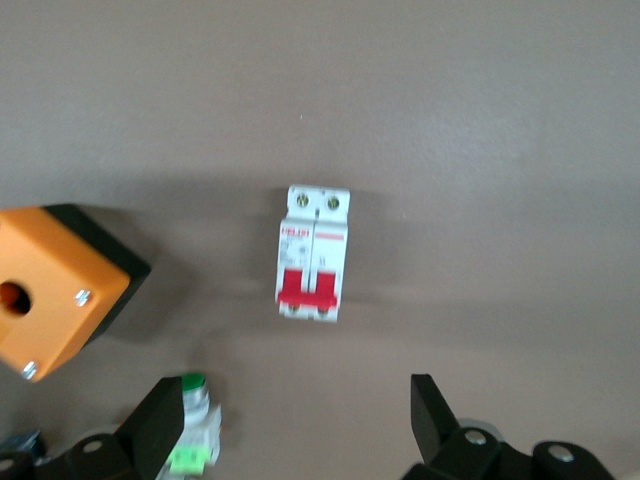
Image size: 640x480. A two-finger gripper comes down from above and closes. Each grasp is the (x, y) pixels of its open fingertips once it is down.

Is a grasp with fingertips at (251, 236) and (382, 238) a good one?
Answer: Yes

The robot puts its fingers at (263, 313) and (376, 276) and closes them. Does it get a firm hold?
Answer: Yes

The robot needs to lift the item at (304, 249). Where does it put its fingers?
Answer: [[266, 245], [362, 250]]

